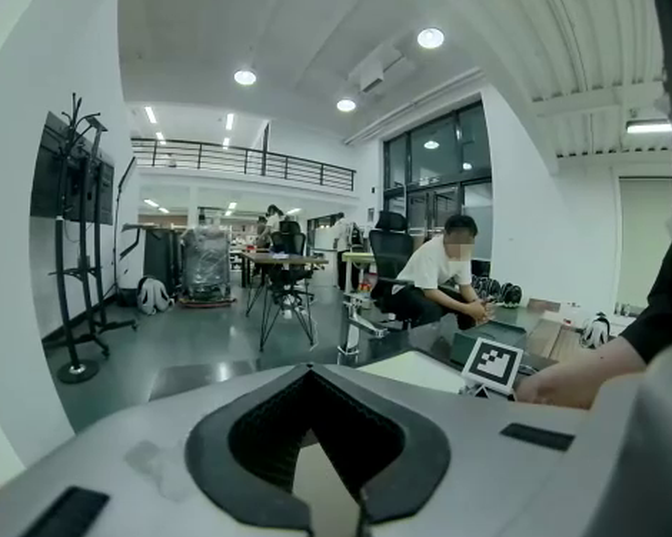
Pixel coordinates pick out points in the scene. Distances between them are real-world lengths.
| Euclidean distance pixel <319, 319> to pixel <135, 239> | 8.2 ft |
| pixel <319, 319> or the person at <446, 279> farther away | pixel <319, 319> |
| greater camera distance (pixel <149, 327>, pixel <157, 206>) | pixel <157, 206> |
